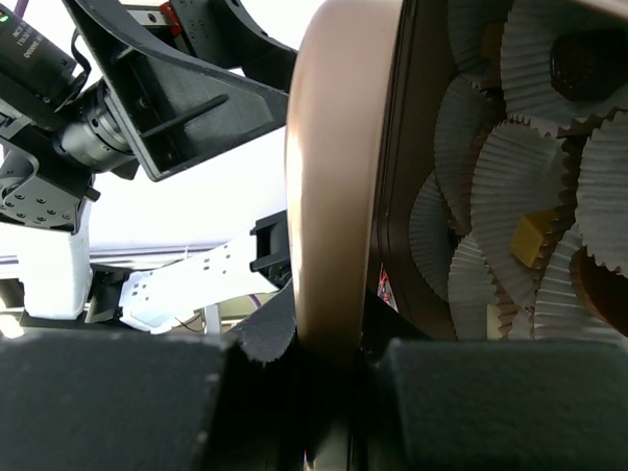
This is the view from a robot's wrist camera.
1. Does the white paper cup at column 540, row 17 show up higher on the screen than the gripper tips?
yes
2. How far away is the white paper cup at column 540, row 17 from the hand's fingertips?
0.127m
